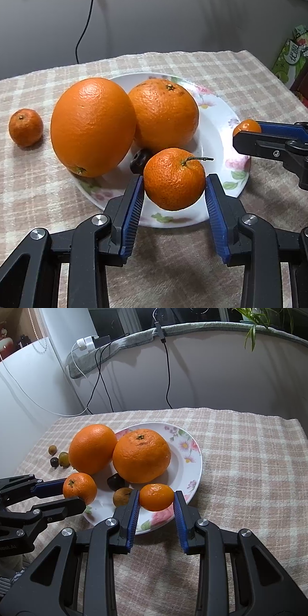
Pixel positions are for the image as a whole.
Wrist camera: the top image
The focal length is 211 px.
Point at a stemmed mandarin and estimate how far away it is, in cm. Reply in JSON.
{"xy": [173, 179], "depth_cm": 10.5}
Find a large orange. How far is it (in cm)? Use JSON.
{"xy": [93, 125], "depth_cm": 12.2}
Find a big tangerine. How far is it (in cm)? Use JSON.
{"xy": [165, 115], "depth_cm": 16.9}
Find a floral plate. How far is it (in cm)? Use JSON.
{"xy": [223, 134], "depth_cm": 21.7}
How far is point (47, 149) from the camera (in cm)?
18.5
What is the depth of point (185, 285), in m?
0.127
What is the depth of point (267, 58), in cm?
72.4
